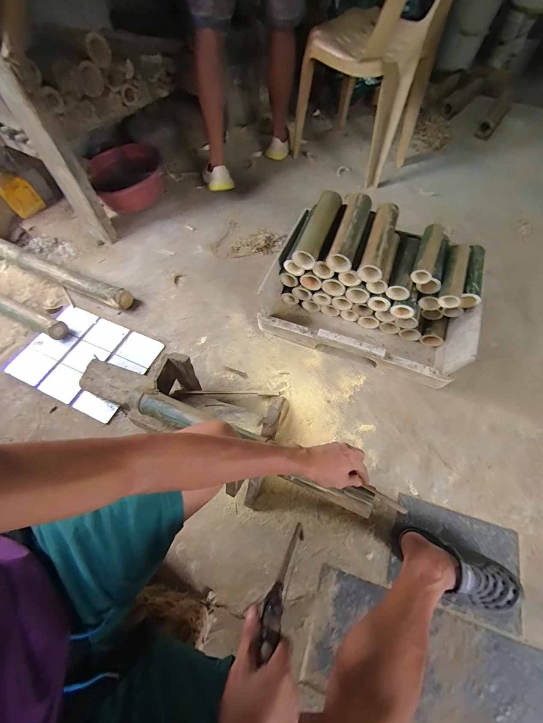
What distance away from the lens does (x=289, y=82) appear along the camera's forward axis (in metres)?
1.16

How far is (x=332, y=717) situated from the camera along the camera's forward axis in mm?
362

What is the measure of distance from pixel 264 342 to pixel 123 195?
808mm

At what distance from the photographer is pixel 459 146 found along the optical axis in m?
1.38

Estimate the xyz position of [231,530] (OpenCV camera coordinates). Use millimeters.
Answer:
(-102, 434, 739)

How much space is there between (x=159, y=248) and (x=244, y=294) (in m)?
0.42

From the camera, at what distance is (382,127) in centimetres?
106.7

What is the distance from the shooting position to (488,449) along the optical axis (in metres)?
0.82

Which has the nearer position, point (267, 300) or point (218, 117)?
point (267, 300)

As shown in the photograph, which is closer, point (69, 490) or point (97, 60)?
point (69, 490)

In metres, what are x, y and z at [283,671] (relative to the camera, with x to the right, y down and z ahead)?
(0.013, 0.346, 0.321)

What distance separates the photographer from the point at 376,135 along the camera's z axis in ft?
3.52

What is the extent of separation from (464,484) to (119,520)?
0.84 meters

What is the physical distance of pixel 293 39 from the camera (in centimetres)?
101.8

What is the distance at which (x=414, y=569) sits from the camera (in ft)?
1.97

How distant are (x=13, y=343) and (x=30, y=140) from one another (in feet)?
2.38

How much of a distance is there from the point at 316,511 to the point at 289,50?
5.144 feet

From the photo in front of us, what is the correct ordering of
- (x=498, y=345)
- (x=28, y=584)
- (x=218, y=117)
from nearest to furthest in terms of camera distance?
(x=28, y=584)
(x=498, y=345)
(x=218, y=117)

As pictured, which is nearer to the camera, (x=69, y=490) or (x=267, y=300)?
(x=69, y=490)

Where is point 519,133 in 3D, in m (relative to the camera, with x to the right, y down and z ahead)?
(1.236, -1.137, 1.432)

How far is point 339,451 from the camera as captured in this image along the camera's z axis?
492 mm

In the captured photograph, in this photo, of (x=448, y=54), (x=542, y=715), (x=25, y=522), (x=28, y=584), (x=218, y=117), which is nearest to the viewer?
(x=25, y=522)

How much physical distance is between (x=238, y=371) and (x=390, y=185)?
1075 mm
